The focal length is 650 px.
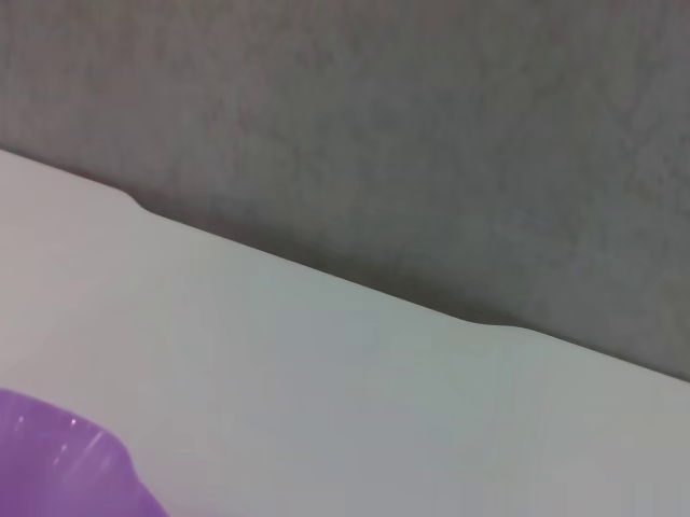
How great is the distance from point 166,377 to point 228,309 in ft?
0.310

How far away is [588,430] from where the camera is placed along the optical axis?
1.413ft

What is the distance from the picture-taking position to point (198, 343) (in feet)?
1.417

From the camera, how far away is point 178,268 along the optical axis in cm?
52.0

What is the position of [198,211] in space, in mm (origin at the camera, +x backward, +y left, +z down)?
(-625, 147, -46)

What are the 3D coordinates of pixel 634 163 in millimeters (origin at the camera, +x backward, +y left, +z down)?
(-471, -202, -69)

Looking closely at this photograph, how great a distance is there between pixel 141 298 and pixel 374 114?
229 millimetres

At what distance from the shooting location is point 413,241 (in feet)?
1.822

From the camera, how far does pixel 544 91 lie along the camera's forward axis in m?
0.472

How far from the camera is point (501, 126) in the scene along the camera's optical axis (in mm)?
492

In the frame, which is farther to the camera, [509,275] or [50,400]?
[509,275]

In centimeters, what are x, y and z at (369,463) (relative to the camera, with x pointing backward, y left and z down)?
(-35.9, -0.9, 11.2)

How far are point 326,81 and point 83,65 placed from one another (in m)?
0.245

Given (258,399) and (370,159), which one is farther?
(370,159)

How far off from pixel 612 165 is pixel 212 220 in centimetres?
35.4

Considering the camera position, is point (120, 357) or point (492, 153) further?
point (492, 153)

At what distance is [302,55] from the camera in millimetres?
529

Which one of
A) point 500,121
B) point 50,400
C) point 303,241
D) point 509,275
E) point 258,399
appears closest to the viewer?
point 50,400

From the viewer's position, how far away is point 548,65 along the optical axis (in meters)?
0.465

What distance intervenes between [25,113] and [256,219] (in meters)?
0.266

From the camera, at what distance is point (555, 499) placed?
1.198 feet

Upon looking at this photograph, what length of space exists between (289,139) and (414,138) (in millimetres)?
111

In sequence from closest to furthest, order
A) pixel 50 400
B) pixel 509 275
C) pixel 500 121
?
pixel 50 400, pixel 500 121, pixel 509 275
